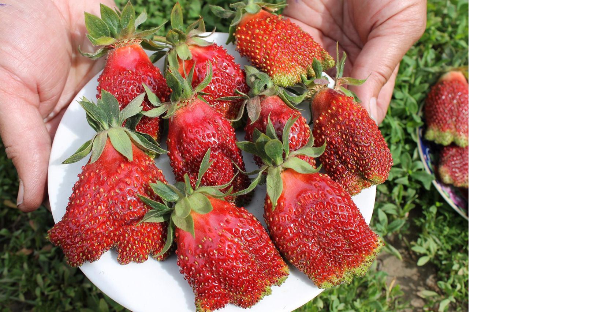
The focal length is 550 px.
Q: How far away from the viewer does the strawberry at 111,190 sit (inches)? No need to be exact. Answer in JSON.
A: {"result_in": 12}
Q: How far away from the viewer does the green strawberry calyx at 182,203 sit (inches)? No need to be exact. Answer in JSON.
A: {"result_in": 11}
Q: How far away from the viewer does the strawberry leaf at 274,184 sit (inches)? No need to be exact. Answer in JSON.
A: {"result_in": 12}
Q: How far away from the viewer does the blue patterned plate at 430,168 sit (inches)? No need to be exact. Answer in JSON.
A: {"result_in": 19}
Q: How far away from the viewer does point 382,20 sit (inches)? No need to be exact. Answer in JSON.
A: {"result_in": 17}
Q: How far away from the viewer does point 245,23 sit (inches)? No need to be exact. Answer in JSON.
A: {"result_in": 14}
